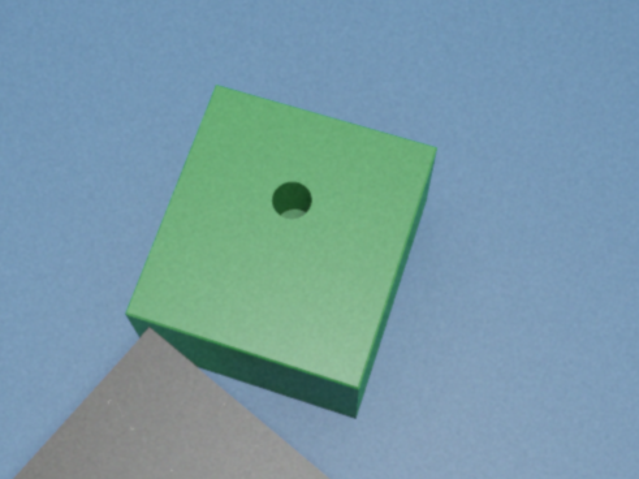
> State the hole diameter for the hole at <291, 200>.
~10 millimetres
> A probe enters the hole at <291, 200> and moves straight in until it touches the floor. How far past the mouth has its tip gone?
~20 millimetres
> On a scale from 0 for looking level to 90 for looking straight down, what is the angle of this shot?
~70°
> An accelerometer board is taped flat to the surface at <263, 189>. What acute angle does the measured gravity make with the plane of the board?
~90°
